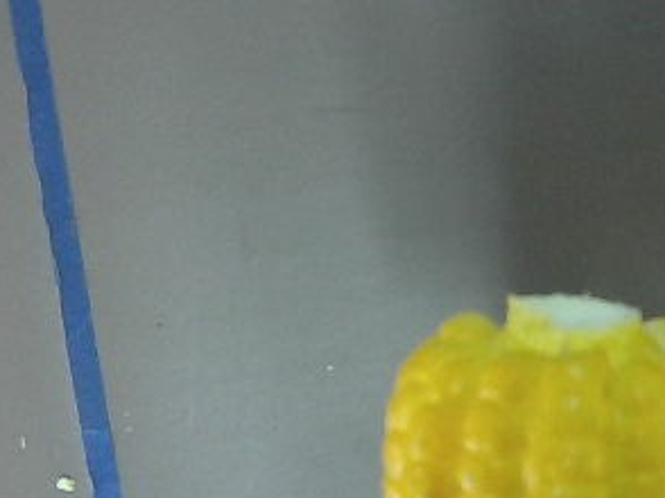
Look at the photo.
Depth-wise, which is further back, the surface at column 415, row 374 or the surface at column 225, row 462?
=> surface at column 225, row 462
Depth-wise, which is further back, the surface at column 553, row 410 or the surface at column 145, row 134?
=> surface at column 145, row 134
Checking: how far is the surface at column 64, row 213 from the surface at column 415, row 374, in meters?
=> 0.261
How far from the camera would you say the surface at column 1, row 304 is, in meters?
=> 0.375
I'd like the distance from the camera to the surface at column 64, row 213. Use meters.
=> 0.369
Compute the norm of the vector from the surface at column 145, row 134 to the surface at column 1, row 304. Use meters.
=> 0.077
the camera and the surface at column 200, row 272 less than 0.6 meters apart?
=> yes
